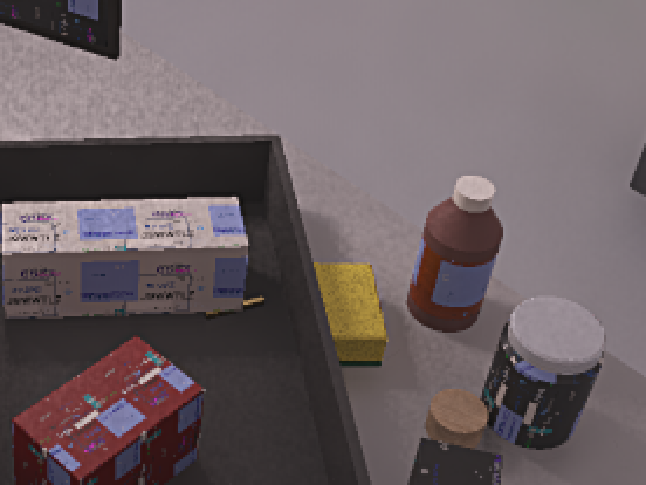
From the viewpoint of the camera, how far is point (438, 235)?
1037 mm

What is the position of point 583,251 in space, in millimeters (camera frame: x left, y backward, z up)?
(-459, -2361, -17)

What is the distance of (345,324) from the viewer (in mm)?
1034

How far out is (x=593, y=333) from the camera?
0.968 meters

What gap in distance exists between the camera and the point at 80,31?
1.101m

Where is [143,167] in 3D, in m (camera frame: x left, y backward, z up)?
(0.158, -1.126, 0.066)

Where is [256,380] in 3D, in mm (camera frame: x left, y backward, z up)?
(53, -1019, -110)

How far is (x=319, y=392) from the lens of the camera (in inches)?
38.40

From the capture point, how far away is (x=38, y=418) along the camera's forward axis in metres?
0.860

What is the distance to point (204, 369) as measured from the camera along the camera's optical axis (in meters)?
1.020

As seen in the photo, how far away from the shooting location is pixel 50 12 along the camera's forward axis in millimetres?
1100

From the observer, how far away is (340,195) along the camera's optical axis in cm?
120.7
